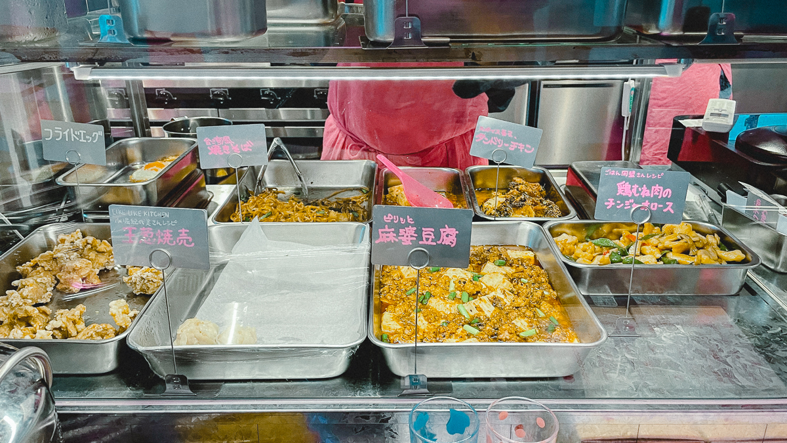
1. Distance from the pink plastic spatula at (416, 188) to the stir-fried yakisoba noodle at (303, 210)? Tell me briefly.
~24 cm
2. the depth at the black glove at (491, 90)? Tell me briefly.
It's about 164 cm away.
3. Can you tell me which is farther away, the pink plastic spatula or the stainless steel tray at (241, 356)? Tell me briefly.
The pink plastic spatula.
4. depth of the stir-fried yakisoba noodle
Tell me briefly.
136 cm.
